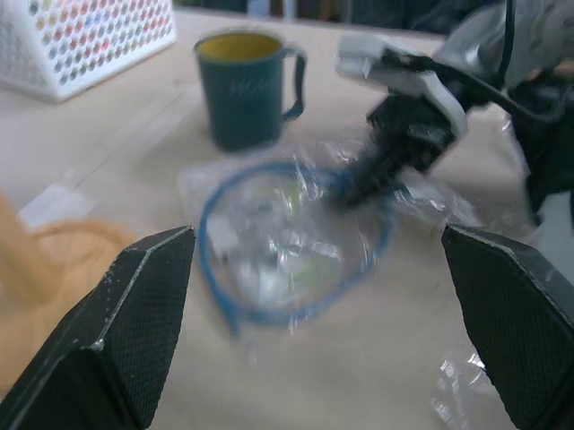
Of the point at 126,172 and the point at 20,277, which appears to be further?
the point at 126,172

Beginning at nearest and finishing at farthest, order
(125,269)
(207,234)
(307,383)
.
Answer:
(125,269) < (307,383) < (207,234)

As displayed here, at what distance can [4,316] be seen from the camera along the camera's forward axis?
215 mm

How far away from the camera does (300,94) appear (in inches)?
13.93

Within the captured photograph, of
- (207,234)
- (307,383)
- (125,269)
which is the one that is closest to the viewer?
(125,269)

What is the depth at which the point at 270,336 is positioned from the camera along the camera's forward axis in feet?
0.694

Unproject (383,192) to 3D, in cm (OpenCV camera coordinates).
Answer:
(7.6, -1.9, 28.2)

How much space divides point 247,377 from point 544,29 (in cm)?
28.3

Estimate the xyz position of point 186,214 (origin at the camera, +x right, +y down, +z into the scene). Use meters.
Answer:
(-0.080, -0.001, 0.284)

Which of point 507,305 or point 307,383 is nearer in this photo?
point 507,305

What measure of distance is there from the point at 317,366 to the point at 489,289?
14.0 cm

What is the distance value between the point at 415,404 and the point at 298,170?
206 mm

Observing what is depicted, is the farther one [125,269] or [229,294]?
[229,294]

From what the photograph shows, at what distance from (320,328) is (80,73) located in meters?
0.415

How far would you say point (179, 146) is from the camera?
359mm

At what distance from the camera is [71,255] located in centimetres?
24.8

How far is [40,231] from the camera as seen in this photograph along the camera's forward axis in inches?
10.33

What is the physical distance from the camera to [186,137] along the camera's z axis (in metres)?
0.370

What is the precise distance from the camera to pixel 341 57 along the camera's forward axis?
251mm

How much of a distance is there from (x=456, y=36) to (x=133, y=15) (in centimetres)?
40.5

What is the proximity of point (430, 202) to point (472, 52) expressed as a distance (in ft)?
0.371

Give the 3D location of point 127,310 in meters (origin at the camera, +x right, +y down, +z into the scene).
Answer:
(-0.028, 0.017, 0.062)

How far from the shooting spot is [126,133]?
37.6cm
